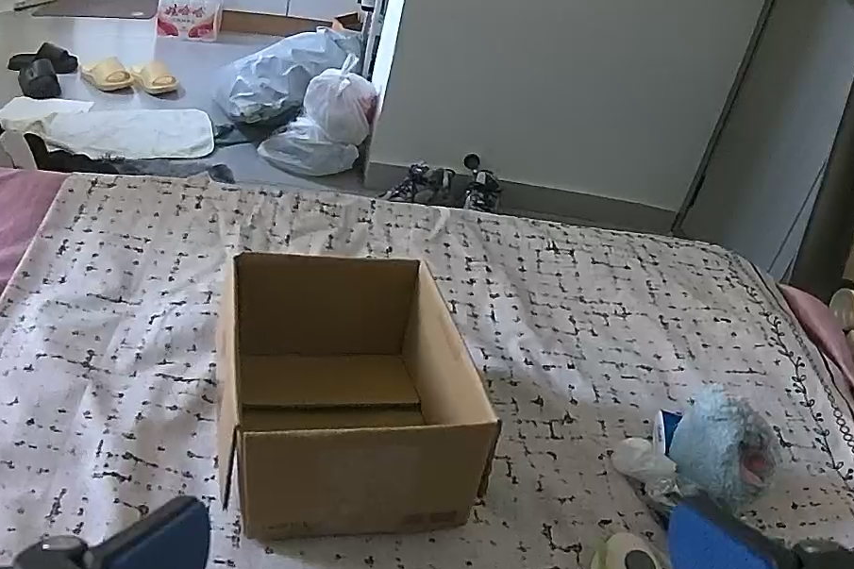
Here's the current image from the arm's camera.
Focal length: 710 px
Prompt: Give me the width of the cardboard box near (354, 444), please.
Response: 6.5 in

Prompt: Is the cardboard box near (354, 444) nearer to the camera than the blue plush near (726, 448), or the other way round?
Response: The cardboard box

